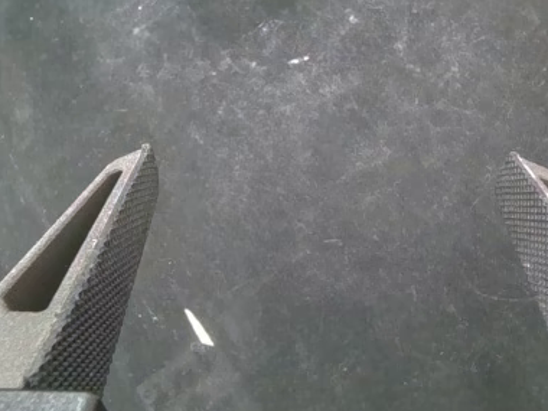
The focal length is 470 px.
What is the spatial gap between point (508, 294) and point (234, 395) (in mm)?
131

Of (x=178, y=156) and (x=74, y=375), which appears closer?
(x=74, y=375)

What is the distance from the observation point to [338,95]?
0.777 ft

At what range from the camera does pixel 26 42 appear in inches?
12.15

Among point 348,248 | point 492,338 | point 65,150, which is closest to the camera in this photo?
point 492,338

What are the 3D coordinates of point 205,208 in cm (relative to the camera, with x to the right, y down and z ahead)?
(-3.5, 0.1, 24.6)

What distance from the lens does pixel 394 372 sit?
203mm

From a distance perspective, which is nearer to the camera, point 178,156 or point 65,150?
point 178,156

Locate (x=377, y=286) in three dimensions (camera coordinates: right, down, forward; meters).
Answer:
(0.047, 0.037, 0.212)

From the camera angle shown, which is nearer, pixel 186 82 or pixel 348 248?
pixel 348 248

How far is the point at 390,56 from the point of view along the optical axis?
0.764 feet

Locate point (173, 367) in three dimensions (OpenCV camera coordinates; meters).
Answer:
(-0.049, 0.079, 0.233)

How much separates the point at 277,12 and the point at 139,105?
3.76 inches

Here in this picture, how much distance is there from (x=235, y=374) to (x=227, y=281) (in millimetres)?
43

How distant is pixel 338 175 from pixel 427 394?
0.105 metres

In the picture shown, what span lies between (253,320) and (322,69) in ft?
0.432

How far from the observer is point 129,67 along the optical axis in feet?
0.918

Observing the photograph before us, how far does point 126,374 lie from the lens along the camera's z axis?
9.44 inches

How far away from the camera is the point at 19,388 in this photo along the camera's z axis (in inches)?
2.89

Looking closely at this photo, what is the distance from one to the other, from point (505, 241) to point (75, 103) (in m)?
0.249

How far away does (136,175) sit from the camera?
0.122m

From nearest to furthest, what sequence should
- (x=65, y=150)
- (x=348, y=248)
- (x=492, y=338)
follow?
1. (x=492, y=338)
2. (x=348, y=248)
3. (x=65, y=150)

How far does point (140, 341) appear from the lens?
241 millimetres
